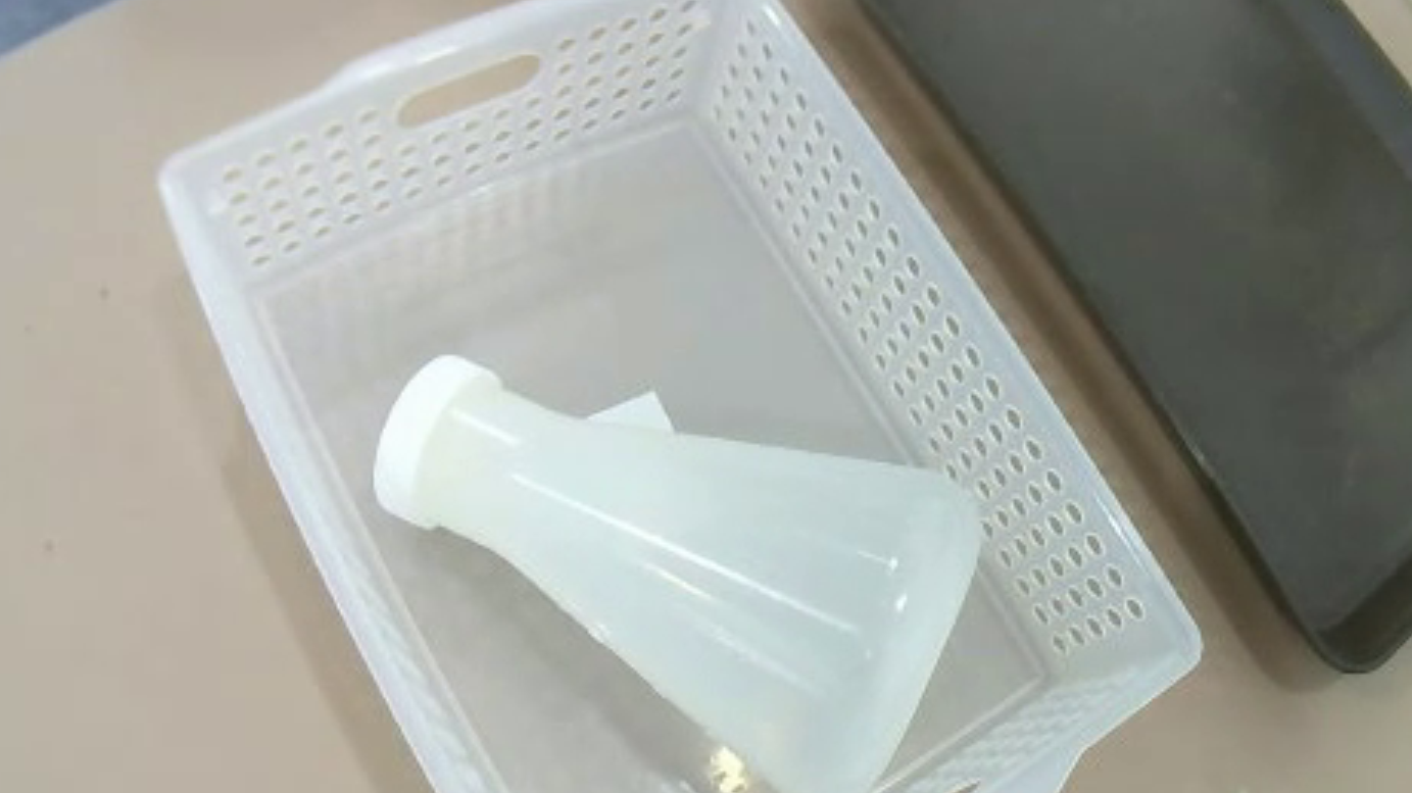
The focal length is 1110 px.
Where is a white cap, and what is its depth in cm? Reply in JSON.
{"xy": [439, 387], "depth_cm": 30.5}
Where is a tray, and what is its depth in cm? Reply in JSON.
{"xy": [1281, 249], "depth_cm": 48.6}
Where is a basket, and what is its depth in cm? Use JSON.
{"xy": [669, 218], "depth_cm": 39.9}
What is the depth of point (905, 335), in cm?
37.4
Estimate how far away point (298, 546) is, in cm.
33.2
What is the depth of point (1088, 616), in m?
0.361
